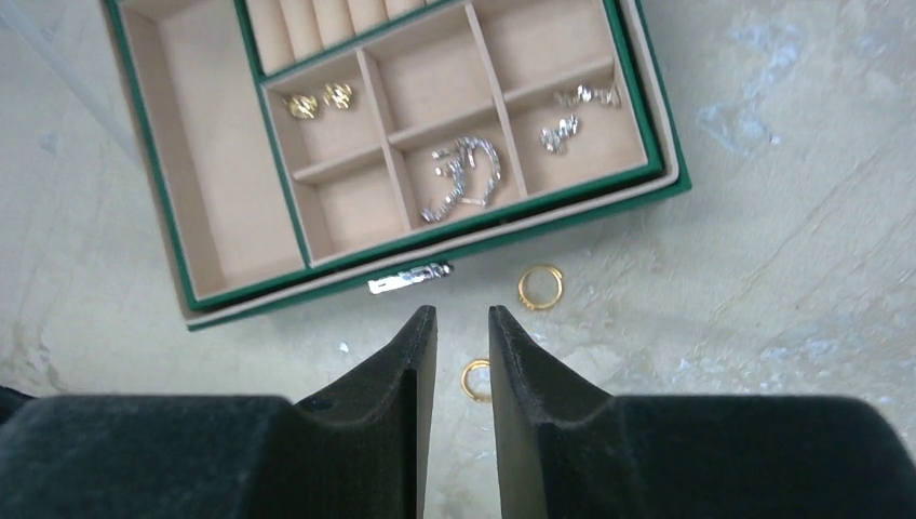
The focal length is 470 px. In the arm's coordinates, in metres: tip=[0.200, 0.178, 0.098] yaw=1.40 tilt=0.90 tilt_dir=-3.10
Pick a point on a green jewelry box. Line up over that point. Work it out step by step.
Green jewelry box: pixel (291, 197)
Spot straight below the gripper: (512, 292)
Error right in the picture ~ -0.085 m
Error up in the picture ~ 0.045 m
Picture right, in the arm's axes = (cos(yaw), sin(yaw)) = (cos(1.40), sin(1.40)) = (0.170, 0.985)
Picture up, in the arm's axes = (-sin(yaw), cos(yaw)) = (-0.985, 0.170)
Move = error right * picture right + error up * picture up = -0.085 * (0.170, 0.985) + 0.045 * (-0.985, 0.170) = (-0.059, -0.076) m
New position = tip + move = (0.200, 0.178) + (-0.059, -0.076) = (0.141, 0.102) m
Length of the move = sqrt((-0.059)**2 + (-0.076)**2) = 0.096 m
Lined up before the move (within 0.02 m)? 0.096 >= 0.02, so no
